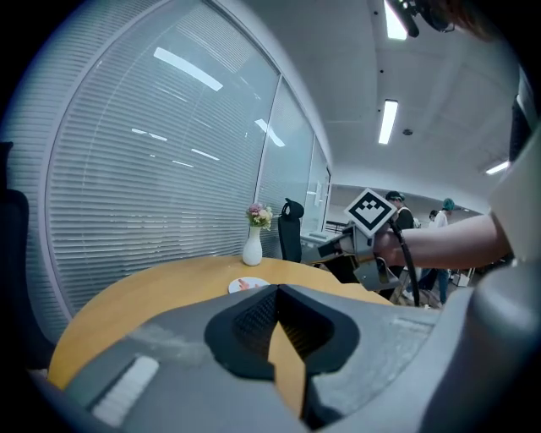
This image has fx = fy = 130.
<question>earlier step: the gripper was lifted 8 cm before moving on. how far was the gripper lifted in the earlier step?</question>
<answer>it was lifted 8 cm.</answer>
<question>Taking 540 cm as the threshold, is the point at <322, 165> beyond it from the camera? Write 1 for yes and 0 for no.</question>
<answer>0</answer>
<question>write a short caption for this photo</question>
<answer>a gripper's view of a wooden table with a vase of flowers in an office with glass partitions.</answer>
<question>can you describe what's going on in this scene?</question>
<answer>a gripper is held over a light wooden table that has a white vase of flowers and a small white plate on it. behind the table are glass panels with blinds, and on the right there's an arm near another device with a black and white square marker. a few people are standing in the background under bright ceiling lights.</answer>
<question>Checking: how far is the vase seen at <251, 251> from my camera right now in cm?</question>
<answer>61 cm</answer>
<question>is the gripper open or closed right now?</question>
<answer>it looks open, with a gap between the two black fingers.</answer>
